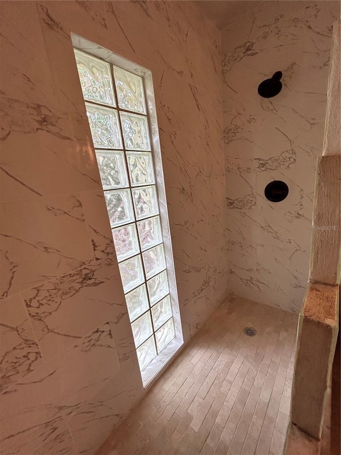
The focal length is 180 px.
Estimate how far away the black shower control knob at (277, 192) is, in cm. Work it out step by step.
Edge pixels: (264, 191), (288, 191)
Physical size ≈ 22.6 cm
Apparent size = 288 − 264 = 24 px
Distance = focal length × physical size / apparent size = 180 × 22.6 / 24 = 169.5 cm
